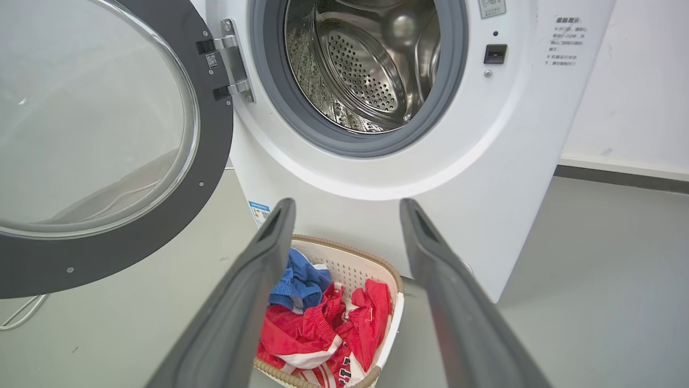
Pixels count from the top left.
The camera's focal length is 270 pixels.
- From where this photo was taken, how far away is the door at 210,134? Roughly is fine.
- Approximately 48 cm.
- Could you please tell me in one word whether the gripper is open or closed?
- Open
- depth of the spot at 105,173
Roughly is fine.
- Its depth is about 40 cm.
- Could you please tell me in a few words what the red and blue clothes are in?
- A laundry basket
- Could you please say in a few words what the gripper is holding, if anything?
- Nothing
- Report the depth value at the spot at 89,71. Roughly is fine.
- Roughly 34 cm.
- The spot at 89,71 is how far from the door at 210,134? Roughly is fine.
- The distance is about 18 cm.
